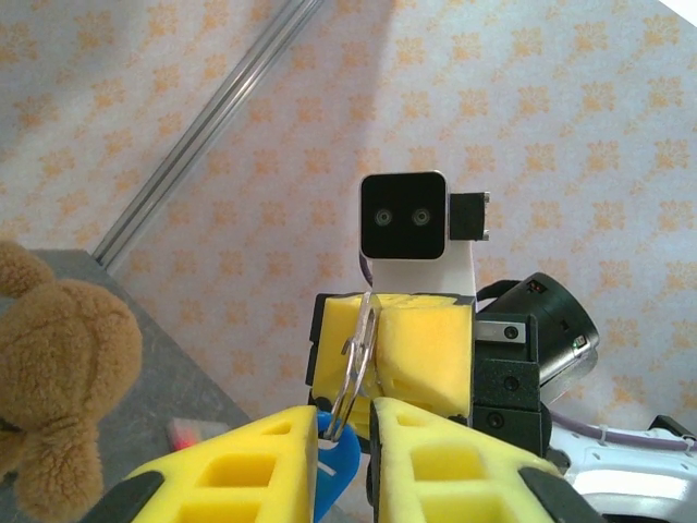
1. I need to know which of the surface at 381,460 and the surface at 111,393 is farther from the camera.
the surface at 111,393
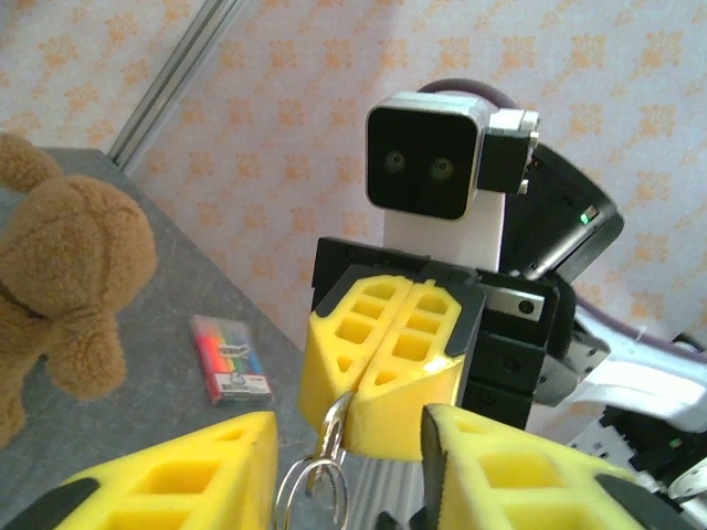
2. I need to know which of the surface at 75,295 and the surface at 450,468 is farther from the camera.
the surface at 75,295
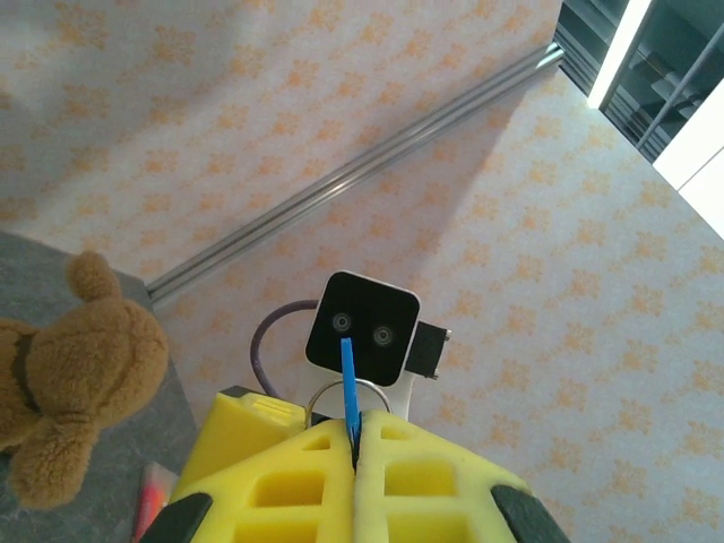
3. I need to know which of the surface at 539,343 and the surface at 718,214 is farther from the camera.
the surface at 718,214
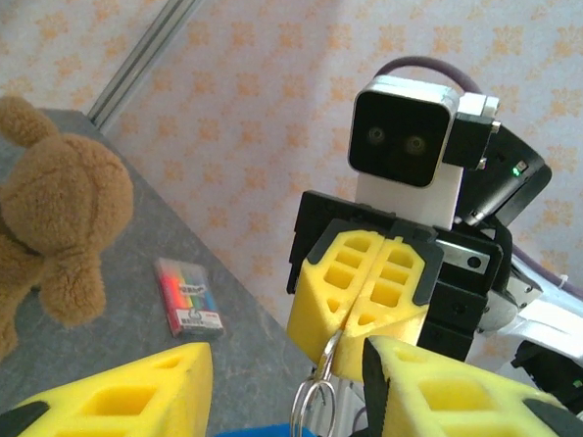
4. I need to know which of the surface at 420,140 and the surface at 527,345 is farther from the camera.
the surface at 527,345
